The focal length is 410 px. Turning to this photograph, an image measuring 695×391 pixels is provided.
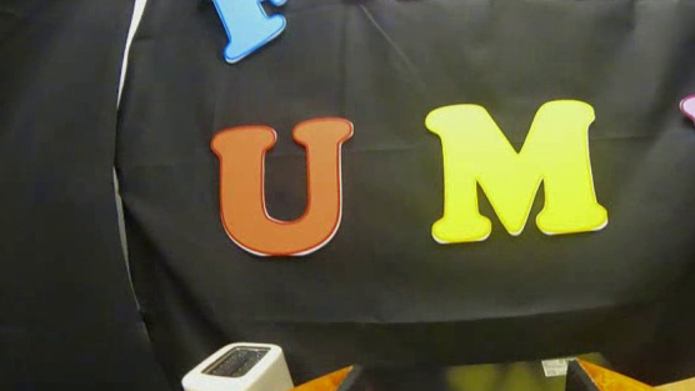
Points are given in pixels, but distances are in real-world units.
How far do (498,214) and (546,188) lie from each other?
0.348ft

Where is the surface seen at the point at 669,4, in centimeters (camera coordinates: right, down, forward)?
(64.6, -49.5, 55.6)

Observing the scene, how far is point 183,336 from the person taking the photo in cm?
79.2

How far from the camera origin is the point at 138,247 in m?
0.795

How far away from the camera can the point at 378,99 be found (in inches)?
29.07

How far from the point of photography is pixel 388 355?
27.17 inches

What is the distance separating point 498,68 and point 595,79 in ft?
0.651

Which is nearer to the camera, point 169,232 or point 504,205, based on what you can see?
point 504,205

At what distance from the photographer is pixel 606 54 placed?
62.6 centimetres

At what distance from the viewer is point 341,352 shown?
713mm

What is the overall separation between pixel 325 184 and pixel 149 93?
0.512m

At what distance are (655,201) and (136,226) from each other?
1.064m

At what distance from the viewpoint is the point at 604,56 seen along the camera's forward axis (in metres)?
0.628

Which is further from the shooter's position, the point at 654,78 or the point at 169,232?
the point at 169,232

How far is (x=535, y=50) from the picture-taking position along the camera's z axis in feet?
2.197

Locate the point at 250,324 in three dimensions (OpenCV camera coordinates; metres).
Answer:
(-0.210, 0.285, 0.759)

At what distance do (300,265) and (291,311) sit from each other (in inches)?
4.12

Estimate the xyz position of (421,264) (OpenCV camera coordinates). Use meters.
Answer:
(0.130, 0.140, 0.695)

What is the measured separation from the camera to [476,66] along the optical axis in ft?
2.288

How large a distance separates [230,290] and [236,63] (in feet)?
1.744

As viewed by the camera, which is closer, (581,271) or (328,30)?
(581,271)
